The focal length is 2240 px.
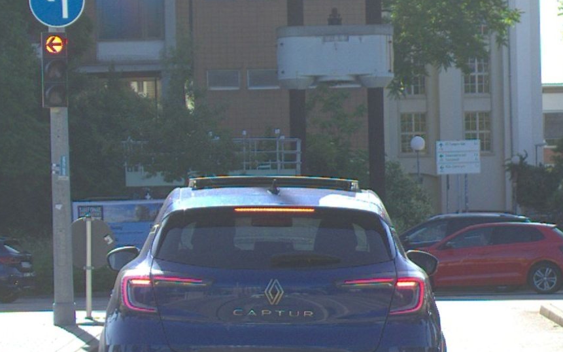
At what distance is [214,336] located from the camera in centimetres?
1086

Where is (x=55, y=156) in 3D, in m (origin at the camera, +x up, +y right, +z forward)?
(0.54, -6.43, 63.90)

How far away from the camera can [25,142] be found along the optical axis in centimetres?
6358

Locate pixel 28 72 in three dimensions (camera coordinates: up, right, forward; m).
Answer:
(2.88, -7.13, 63.44)

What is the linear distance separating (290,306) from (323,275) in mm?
269

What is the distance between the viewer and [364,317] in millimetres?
10879

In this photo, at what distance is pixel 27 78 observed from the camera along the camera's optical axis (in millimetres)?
63190

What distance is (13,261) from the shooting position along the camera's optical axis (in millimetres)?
46274

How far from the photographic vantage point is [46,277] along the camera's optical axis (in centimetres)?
4595

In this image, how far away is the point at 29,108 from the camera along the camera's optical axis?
63.2 meters

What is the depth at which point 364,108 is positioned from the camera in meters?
78.4

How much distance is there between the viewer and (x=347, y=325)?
35.6 ft

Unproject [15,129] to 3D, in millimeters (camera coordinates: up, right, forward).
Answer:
(1344, -7832, 66141)
